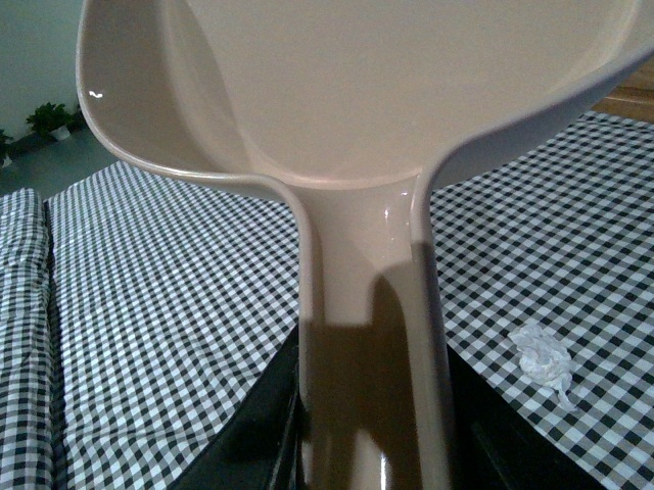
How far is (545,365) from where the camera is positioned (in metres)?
0.400

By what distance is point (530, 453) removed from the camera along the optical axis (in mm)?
61

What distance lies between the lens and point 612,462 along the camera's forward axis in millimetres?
342

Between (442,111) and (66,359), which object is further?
(66,359)

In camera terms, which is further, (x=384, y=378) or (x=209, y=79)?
(x=209, y=79)

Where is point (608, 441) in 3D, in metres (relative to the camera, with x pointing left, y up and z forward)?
(-0.247, -0.167, 0.354)

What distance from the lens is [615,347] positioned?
1.349 ft

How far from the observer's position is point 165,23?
0.667ft

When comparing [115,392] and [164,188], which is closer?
[115,392]

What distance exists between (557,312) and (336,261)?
0.453 metres

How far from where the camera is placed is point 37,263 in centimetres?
86.2

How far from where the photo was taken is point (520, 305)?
1.578ft

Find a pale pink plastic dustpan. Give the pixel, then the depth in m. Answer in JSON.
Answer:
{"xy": [389, 91], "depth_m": 0.162}

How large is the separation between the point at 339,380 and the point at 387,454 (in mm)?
16

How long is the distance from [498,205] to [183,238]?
59.7 centimetres

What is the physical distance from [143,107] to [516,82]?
0.153 m

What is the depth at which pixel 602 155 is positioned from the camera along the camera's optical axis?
0.642m

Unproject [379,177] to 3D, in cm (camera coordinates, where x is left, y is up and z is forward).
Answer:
(-2.0, 2.8, 15.5)

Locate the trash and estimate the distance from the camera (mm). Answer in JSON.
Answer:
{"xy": [545, 356], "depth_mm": 406}
